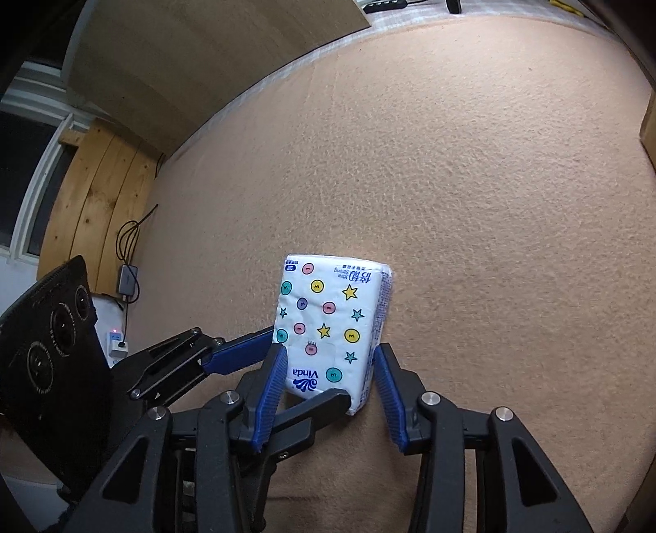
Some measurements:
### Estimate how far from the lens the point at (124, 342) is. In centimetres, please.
42 cm.

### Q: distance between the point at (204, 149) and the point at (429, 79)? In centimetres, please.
35 cm.

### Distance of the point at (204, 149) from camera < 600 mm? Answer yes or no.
Yes.

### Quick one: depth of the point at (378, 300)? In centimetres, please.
11 cm.

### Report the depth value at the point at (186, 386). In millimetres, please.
124 mm.

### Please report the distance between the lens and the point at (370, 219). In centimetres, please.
15 cm.

